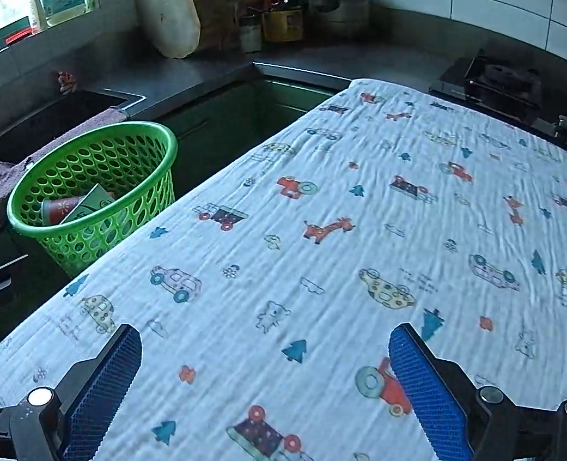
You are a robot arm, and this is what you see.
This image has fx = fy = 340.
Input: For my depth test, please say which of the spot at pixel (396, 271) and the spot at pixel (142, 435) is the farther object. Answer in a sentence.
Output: The spot at pixel (396, 271) is farther.
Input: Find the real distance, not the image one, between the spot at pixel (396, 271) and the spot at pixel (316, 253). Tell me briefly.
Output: 2.8 inches or so.
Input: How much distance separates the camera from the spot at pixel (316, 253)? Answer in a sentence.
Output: The spot at pixel (316, 253) sits about 11.5 inches away.
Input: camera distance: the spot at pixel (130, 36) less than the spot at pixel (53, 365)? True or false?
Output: False.
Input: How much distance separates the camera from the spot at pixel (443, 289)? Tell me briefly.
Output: Maybe 10.0 inches.
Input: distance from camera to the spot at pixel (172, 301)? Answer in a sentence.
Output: The spot at pixel (172, 301) sits about 10.2 inches away.
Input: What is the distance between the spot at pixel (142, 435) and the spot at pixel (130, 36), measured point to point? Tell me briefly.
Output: Just about 46.7 inches.
